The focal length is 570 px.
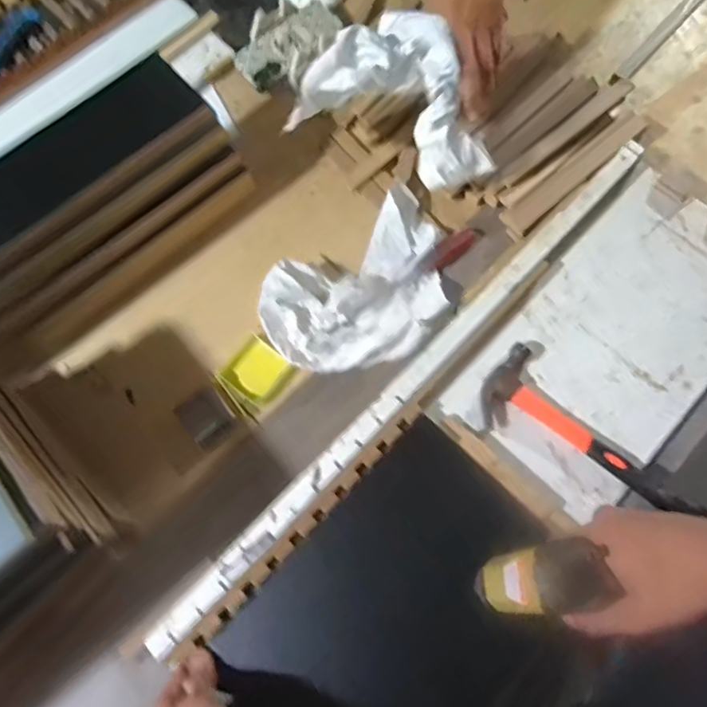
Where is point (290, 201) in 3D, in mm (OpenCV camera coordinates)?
(-83, -204, 753)

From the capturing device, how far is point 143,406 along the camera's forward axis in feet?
2.26

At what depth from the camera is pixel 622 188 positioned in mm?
692

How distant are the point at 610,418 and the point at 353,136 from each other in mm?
486

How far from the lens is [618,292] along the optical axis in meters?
0.66

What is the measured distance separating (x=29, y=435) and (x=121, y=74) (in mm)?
550

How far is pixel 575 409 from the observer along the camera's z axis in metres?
0.63

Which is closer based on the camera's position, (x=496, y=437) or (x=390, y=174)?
(x=496, y=437)

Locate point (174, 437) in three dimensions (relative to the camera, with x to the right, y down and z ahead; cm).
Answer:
(-20.9, 9.6, 67.8)

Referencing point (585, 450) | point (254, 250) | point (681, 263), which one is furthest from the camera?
point (254, 250)

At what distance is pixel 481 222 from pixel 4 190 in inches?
26.28

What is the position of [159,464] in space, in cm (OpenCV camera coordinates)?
(-22.3, 12.6, 67.2)

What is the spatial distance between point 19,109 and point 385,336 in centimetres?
62.2

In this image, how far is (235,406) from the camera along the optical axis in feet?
2.18

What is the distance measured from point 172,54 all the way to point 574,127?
572mm

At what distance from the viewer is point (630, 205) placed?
2.254 ft

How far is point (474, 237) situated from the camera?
705mm

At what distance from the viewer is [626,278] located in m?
0.67

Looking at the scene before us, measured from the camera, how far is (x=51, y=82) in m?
0.81

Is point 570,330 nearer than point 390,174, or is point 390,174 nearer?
point 570,330

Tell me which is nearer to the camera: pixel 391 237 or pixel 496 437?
pixel 496 437

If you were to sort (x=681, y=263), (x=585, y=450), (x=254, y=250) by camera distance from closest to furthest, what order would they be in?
(x=585, y=450), (x=681, y=263), (x=254, y=250)

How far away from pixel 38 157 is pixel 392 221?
0.53m
